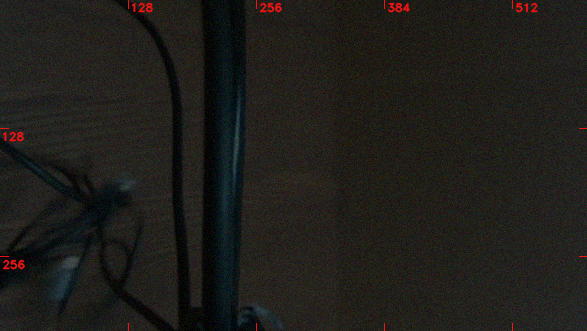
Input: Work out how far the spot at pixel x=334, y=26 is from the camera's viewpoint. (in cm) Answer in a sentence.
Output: Its depth is about 96.3 cm.
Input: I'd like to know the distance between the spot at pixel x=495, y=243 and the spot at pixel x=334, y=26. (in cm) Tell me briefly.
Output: Best guess: 48.8 cm.
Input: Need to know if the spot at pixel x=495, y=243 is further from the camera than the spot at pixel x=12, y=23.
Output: Yes.
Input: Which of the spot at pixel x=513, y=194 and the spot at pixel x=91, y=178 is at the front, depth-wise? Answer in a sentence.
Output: The spot at pixel x=91, y=178 is the nearer one.
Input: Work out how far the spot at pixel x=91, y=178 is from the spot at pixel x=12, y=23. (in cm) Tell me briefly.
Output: Looks like 17.2 cm.
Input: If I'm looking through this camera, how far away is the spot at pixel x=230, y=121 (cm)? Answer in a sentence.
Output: It's roughly 8.7 cm from the lens.
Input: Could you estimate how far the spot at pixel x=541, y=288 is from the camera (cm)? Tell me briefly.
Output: 82.1 cm from the camera.
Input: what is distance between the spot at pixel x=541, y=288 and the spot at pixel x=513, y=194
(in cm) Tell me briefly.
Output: approx 15.3 cm
